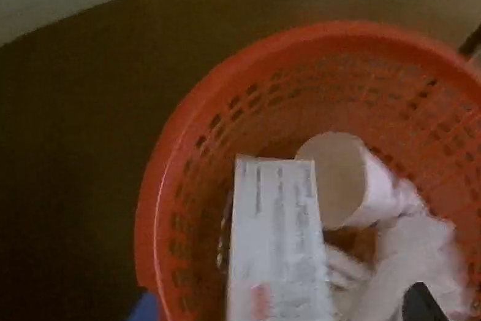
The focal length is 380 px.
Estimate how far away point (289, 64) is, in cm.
18.2
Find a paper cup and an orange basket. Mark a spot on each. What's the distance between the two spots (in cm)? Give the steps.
Paper cup: at (356, 188), depth ≈ 22.3 cm
Orange basket: at (434, 118), depth ≈ 21.1 cm
Difference in the image plane ≈ 6.3 cm
Depth difference = 22.3 - 21.1 = 1.2 cm
Straight-line distance = √(difference in the image plane² + depth difference²) = √(6.3² + 1.2²) = 6.4 cm
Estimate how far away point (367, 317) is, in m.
0.197
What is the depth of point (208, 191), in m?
0.200
